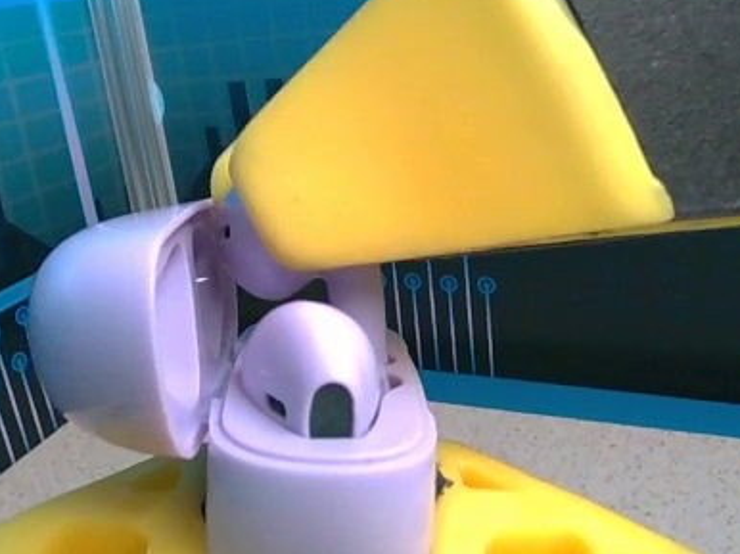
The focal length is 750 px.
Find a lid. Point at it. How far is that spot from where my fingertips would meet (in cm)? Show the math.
Where the fingertips would meet: pixel (316, 489), depth ≈ 9.3 cm
Lid: pixel (135, 301), depth ≈ 6.1 cm
Ahead = object depth − fingertip depth = 6.1 − 9.3 = -3.2 cm
Right of the fingertips ≈ -1.5 cm
Down from the fingertips ≈ -2.7 cm
Distance = √(ahead² + right² + down²) = √((-3.2)² + (-1.5)² + (-2.7)²) = 4.4 cm
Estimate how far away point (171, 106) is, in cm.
79.9
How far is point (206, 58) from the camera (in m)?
0.76
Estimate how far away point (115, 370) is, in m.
0.06
